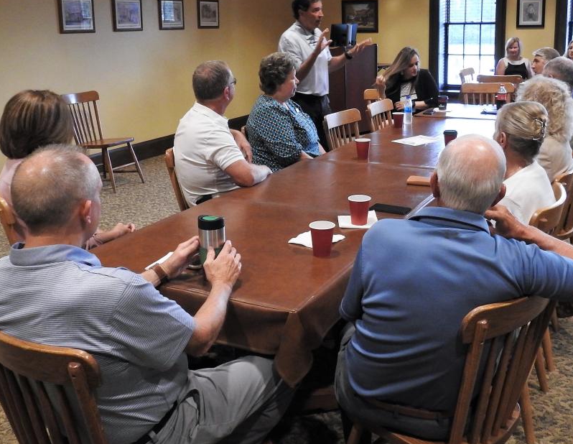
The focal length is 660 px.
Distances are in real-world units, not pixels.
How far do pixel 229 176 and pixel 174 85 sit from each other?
197 inches

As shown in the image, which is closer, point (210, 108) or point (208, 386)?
point (208, 386)

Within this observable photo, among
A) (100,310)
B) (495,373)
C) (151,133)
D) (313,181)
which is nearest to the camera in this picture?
(100,310)

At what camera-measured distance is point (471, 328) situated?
1439 mm

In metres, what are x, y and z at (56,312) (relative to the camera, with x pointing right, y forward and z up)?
(-0.48, 1.39, -0.19)

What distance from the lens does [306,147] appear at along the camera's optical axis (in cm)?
382

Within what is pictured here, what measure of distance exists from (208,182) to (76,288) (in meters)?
1.74

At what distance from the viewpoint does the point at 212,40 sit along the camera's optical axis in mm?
8342

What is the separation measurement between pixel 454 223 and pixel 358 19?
877 centimetres

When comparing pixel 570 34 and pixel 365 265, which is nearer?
pixel 365 265

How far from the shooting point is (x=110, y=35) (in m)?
6.81

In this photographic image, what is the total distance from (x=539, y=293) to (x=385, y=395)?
452 millimetres

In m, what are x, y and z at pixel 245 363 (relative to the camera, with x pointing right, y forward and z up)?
(-0.12, 1.89, -0.41)

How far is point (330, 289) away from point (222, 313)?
0.33m

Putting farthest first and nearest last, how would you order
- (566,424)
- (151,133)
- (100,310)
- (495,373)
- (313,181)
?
1. (151,133)
2. (313,181)
3. (566,424)
4. (495,373)
5. (100,310)

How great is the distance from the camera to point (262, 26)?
932cm

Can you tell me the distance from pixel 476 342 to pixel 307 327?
474 mm

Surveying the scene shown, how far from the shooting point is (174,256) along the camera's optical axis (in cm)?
194

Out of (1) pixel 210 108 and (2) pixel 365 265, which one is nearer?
(2) pixel 365 265

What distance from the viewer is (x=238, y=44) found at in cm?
883

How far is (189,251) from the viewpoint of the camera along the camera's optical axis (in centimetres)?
196

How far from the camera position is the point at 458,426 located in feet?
5.13

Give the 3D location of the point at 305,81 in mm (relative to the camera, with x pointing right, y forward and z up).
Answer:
(152, 5288, 1115)
